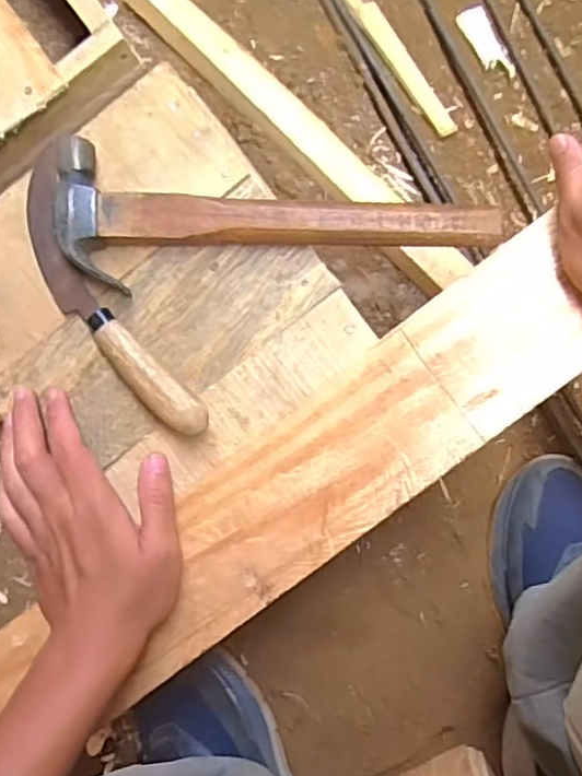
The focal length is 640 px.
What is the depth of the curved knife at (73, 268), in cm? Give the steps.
Edge pixels: (60, 139), (185, 437)
Physical span across the view ≈ 20.6 cm
Apparent span = sqrt((185 - 60)^2 + (437 - 139)^2) = 323 px
Distance = focal length * physical span / apparent span = 640 * 20.6 / 323 = 40.8 cm
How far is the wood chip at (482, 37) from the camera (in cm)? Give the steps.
Edge pixels: (474, 6), (512, 77)
Physical span across the view ≈ 7.4 cm
Apparent span = sqrt((512 - 474)^2 + (77 - 6)^2) = 81 px
Distance = focal length * physical span / apparent span = 640 * 7.4 / 81 = 58.5 cm
